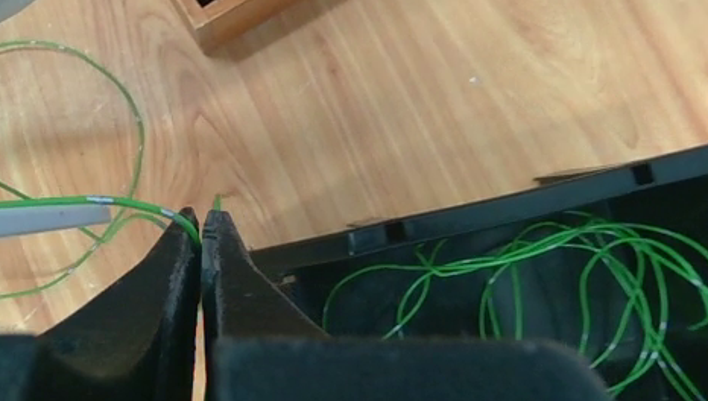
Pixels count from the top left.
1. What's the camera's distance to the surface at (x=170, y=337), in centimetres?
7.9 centimetres or so.
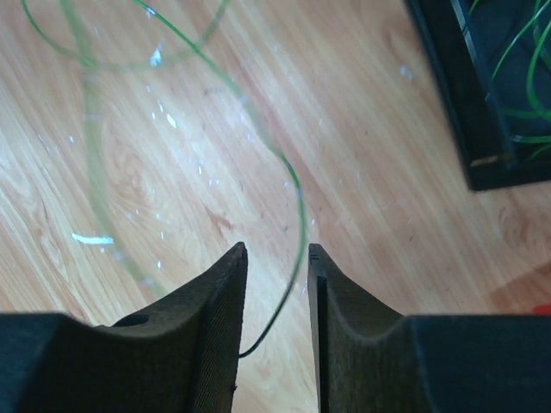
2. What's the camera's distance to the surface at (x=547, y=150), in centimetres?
19.2 centimetres or so.
